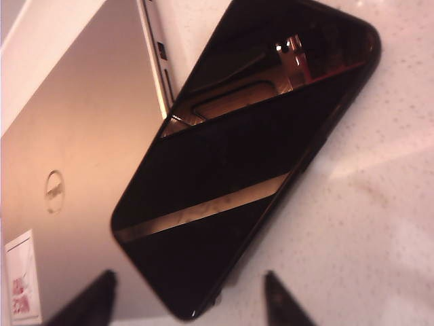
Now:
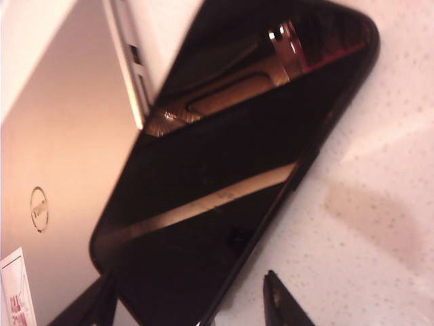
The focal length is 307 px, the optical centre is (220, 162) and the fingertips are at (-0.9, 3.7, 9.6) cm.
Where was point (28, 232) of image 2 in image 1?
[40, 215]
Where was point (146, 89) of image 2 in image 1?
[170, 84]
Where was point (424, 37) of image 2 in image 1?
[420, 46]
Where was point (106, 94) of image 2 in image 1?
[133, 85]
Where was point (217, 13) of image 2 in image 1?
[238, 19]
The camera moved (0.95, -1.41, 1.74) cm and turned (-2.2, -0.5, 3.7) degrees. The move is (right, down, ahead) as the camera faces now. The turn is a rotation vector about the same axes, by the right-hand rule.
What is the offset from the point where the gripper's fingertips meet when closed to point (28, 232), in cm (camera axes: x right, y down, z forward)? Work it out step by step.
In image 1: (40, 215)
Lens distortion: small
With the camera's turn undone = (40, 215) rotated by (2.2, 0.5, -3.7) degrees = (48, 214)
Shift in x = 48 − 28 = 20 px
Pixels from centre = 48 − 220 = -172 px
Depth = (focal length × move right − pixels from centre × move ahead) ÷ shift = (307 × 0.95 − (-172) × 1.74) ÷ 20 = (291.65 − (-299.28)) ÷ 20 = 590.93 ÷ 20 = 29.5 cm
Right of the camera = (x − centre x) × depth ÷ focal length = (28 − 220) × 29.5 ÷ 307 = -18.4 cm
Down from the camera = (y − centre y) × depth ÷ focal length = (232 − 162) × 29.5 ÷ 307 = 6.7 cm
From the fingertips = (right, down, depth) − fingertips = (-18.4, 6.7, 29.5) − (-0.9, 3.7, 9.6) = (-17.5, 3.0, 19.9) cm
Between the fingers? no
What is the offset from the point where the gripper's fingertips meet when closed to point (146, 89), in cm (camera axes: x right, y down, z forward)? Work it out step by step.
In image 1: (170, 84)
Lens distortion: small
With the camera's turn undone = (170, 84) rotated by (2.2, 0.5, -3.7) degrees = (167, 75)
Shift in x = 167 − 146 = 21 px
Pixels from centre = 167 − 220 = -53 px
Depth = (focal length × move right − pixels from centre × move ahead) ÷ shift = (307 × 0.95 − (-53) × 1.74) ÷ 21 = (291.65 − (-92.22)) ÷ 21 = 383.87 ÷ 21 = 18.3 cm
Right of the camera = (x − centre x) × depth ÷ focal length = (146 − 220) × 18.3 ÷ 307 = -4.4 cm
Down from the camera = (y − centre y) × depth ÷ focal length = (89 − 162) × 18.3 ÷ 307 = -4.4 cm
From the fingertips = (right, down, depth) − fingertips = (-4.4, -4.4, 18.3) − (-0.9, 3.7, 9.6) = (-3.5, -8.1, 8.7) cm
Between the fingers? no
